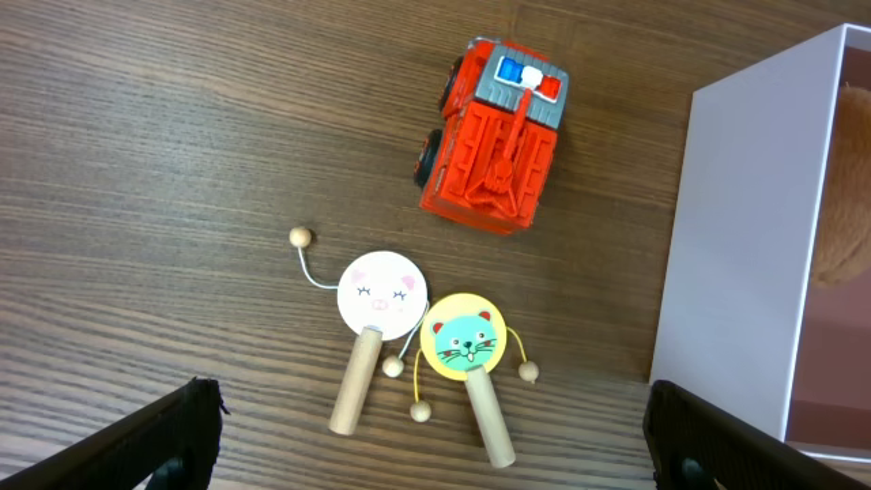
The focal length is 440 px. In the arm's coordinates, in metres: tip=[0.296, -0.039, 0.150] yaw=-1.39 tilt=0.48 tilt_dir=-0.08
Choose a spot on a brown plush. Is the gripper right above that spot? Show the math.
Brown plush: pixel (841, 252)
Spot straight below the gripper: (397, 308)
Gap right in the image ≈ 0.300 m
Gap up in the image ≈ 0.034 m
Image right, in the arm's axes = (cos(yaw), sin(yaw)) = (cos(-1.39), sin(-1.39)) = (0.180, -0.984)
Image up, in the arm's axes = (-sin(yaw), cos(yaw)) = (0.984, 0.180)
Move = gap right × image right + gap up × image up = 0.300 × (0.180, -0.984) + 0.034 × (0.984, 0.180) = (0.087, -0.289) m
Target = tip + move = (0.296, -0.039) + (0.087, -0.289) = (0.383, -0.328) m
Distance to move = √(0.087² + (-0.289)²) = 0.302 m
Lined up (within 0.02 m)? 0.302 ≥ 0.02, so no
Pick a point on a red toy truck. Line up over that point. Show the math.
Red toy truck: pixel (482, 168)
Spot straight below the gripper: (397, 308)
Gap right in the image ≈ 0.035 m
Gap up in the image ≈ 0.070 m
Image right, in the arm's axes = (cos(yaw), sin(yaw)) = (cos(-1.39), sin(-1.39)) = (0.180, -0.984)
Image up, in the arm's axes = (-sin(yaw), cos(yaw)) = (0.984, 0.180)
Move = gap right × image right + gap up × image up = 0.035 × (0.180, -0.984) + 0.070 × (0.984, 0.180) = (0.075, -0.022) m
Target = tip + move = (0.296, -0.039) + (0.075, -0.022) = (0.371, -0.061) m
Distance to move = √(0.075² + (-0.022)²) = 0.078 m
Already lined up (within 0.02 m)? 0.078 ≥ 0.02, so no
